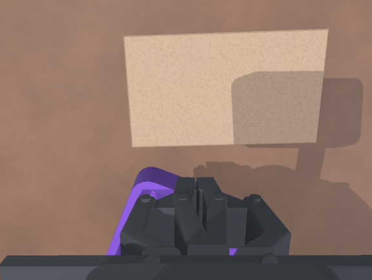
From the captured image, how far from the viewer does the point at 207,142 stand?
171 mm

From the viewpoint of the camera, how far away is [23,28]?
0.606 feet

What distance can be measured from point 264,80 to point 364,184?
12.5 cm

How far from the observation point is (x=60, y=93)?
0.644ft

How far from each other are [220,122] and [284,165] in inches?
2.93

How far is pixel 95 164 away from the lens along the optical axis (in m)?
0.211

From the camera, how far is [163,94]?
0.535 feet

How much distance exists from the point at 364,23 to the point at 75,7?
0.184 m

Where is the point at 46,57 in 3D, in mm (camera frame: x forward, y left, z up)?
(190, 93, 55)

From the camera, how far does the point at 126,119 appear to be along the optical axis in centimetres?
20.2

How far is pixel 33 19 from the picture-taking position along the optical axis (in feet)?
0.602

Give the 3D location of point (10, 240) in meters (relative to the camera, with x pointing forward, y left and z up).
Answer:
(0.227, 0.141, -0.081)

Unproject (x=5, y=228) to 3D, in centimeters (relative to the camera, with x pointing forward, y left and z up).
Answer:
(22.4, 14.3, -7.0)

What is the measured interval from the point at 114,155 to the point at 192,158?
0.057 m

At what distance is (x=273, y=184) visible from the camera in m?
0.218

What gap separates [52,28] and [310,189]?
0.213 m

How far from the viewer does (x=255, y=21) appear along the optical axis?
0.613 feet
